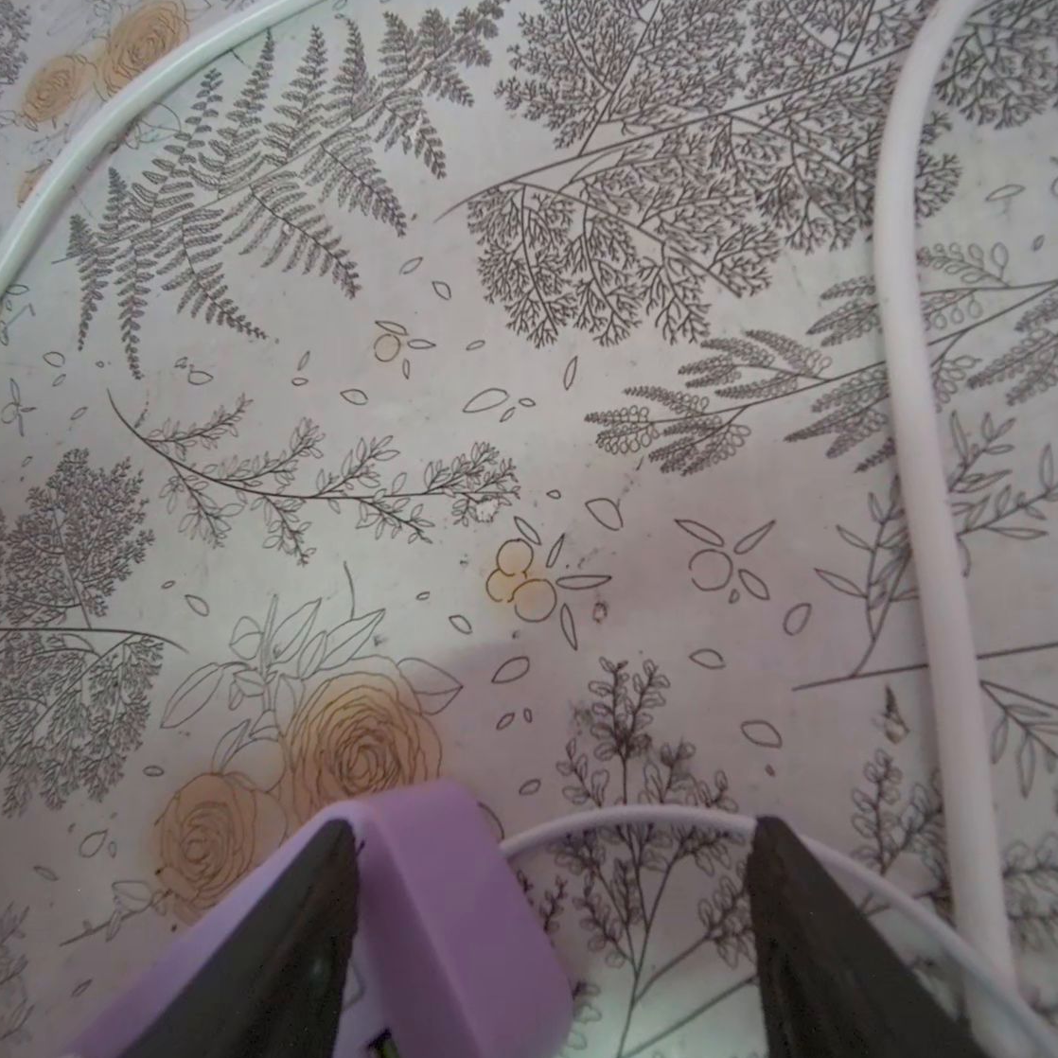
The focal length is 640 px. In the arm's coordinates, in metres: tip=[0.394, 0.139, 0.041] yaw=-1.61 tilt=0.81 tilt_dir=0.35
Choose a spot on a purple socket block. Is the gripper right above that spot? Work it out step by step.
Purple socket block: pixel (467, 990)
Where the gripper would land: (604, 820)
Offset right in the picture ≈ -0.010 m
Offset up in the picture ≈ -0.015 m
Picture right, in the arm's axes = (cos(yaw), sin(yaw)) = (cos(-1.61), sin(-1.61)) = (-0.039, -0.999)
Picture up, in the arm's axes = (-sin(yaw), cos(yaw)) = (0.999, -0.039)
Move = offset right * picture right + offset up * picture up = -0.010 * (-0.039, -0.999) + (-0.015) * (0.999, -0.039) = (-0.015, 0.011) m
New position = tip + move = (0.394, 0.139) + (-0.015, 0.011) = (0.379, 0.150) m
Distance to move = sqrt((-0.015)^2 + 0.011^2) = 0.019 m
Lined up (within 0.02 m)? 0.019 < 0.02, so yes
